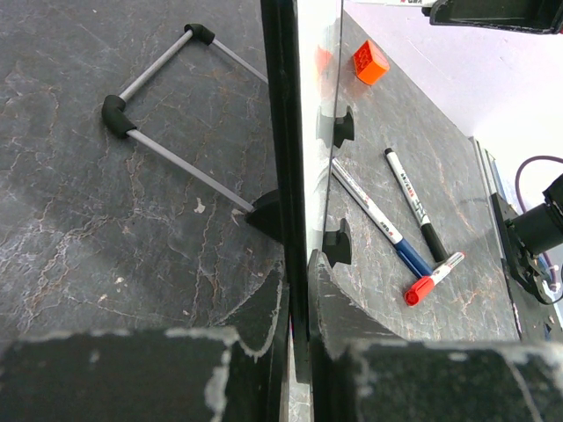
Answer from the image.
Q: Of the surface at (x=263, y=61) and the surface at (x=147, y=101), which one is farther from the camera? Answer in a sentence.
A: The surface at (x=263, y=61) is deeper.
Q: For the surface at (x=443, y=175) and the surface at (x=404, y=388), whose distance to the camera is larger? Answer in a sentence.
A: The surface at (x=443, y=175) is deeper.
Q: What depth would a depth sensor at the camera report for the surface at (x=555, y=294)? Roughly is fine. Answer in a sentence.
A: It's 51 cm away.
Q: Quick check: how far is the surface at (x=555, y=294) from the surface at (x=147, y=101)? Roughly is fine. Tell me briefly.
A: Around 57 cm, point to point.
